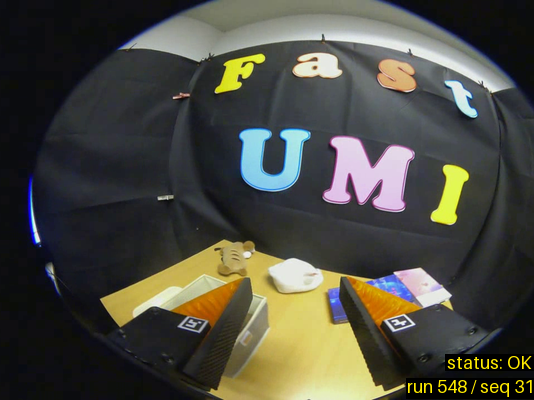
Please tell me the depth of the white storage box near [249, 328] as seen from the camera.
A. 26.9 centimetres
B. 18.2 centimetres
A.
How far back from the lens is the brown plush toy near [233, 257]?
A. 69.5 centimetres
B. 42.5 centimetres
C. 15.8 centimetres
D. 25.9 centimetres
A.
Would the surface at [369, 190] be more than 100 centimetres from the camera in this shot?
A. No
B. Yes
A.
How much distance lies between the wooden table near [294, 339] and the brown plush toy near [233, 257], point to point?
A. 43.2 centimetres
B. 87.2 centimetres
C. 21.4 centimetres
A.
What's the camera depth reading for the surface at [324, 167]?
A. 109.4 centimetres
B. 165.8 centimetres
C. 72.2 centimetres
C.
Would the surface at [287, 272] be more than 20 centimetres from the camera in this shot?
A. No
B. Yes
B.
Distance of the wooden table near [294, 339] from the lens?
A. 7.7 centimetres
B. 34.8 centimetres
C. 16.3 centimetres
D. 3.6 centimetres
B.
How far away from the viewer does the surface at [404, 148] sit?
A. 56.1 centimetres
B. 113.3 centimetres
A.
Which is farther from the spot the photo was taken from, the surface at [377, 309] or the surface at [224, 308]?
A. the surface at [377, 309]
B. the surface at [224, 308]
B.
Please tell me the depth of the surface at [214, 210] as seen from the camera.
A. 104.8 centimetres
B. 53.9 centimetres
A.
